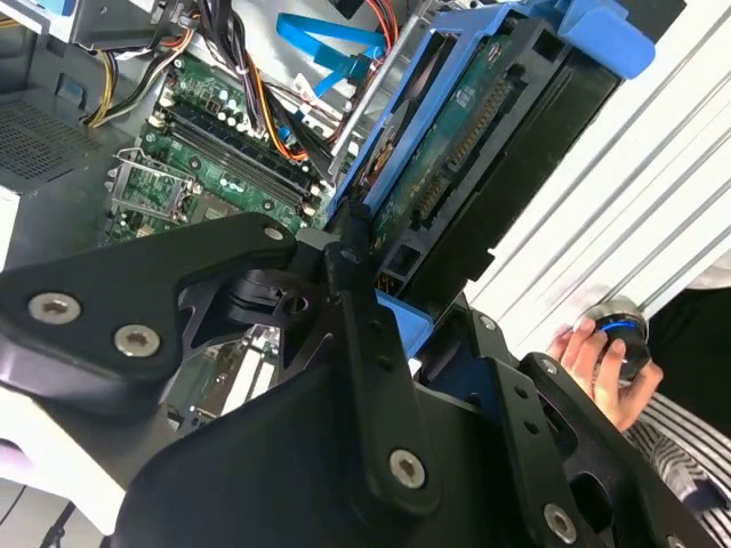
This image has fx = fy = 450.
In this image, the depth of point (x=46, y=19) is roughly 230 millimetres.
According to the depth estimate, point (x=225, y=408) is 428 millimetres from the camera.
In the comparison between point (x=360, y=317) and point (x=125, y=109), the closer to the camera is point (x=360, y=317).
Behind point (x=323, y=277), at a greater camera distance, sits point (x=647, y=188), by 308 millimetres.
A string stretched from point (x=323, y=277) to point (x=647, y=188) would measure 422 millimetres.
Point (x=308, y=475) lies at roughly 66 millimetres from the camera.
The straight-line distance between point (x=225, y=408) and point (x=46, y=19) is 328 millimetres.
